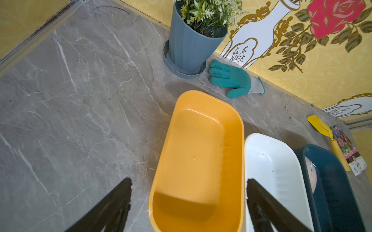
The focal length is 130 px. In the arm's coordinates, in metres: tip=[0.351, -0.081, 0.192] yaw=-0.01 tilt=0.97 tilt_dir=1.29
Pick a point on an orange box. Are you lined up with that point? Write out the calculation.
Orange box: pixel (196, 150)
Going straight down, the gripper lands at: (153, 182)
Offset right in the image: about 0.092 m
Offset up in the image: about 0.061 m
Image right, in the arm's axes = (cos(yaw), sin(yaw)) = (cos(-0.01), sin(-0.01)) = (1.000, -0.010)
Image up, in the arm's axes = (-sin(yaw), cos(yaw)) = (0.010, 1.000)
Move = offset right * image right + offset up * image up = 0.092 * (1.000, -0.010) + 0.061 * (0.010, 1.000) = (0.093, 0.060) m
Goal = tip + move = (0.351, -0.081) + (0.093, 0.060) = (0.444, -0.021) m
Length of the move = sqrt(0.093^2 + 0.060^2) = 0.111 m
Lined up (within 0.02 m)? 0.111 >= 0.02, so no
